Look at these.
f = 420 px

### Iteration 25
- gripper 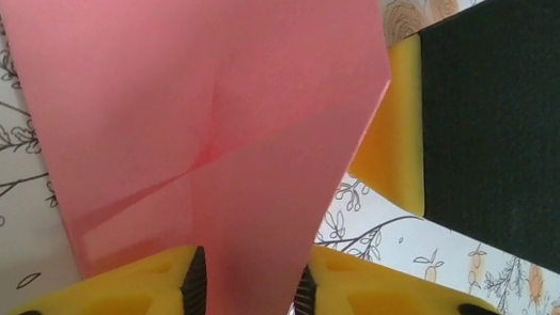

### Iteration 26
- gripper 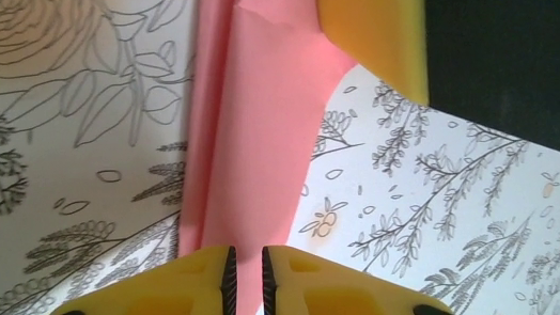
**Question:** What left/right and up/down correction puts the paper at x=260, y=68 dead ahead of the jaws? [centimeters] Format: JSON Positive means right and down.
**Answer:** {"right_cm": 0.3, "down_cm": -3.5}

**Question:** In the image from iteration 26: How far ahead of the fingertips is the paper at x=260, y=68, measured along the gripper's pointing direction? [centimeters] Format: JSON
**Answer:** {"value_cm": 3.3}

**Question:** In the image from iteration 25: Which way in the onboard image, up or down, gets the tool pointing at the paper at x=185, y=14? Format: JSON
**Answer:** {"value": "up"}

